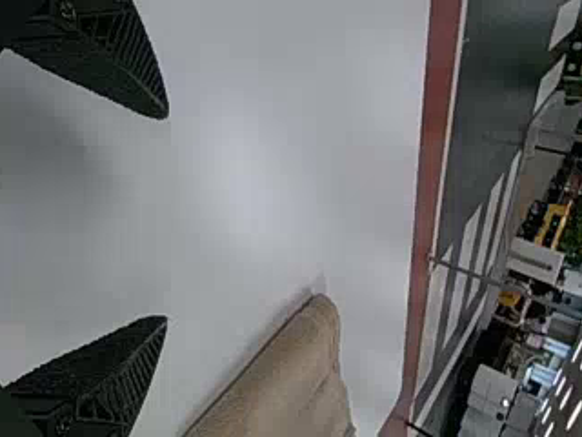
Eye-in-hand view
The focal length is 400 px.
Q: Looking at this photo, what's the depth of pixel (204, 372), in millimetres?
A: 316 mm.
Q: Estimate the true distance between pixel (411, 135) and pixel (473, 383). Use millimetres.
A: 7762 mm.
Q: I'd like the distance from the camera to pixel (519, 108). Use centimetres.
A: 451.7 cm.
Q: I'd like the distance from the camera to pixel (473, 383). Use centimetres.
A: 686.4 cm.
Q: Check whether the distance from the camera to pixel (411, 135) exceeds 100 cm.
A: No.
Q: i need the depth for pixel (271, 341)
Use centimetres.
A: 37.8 cm.
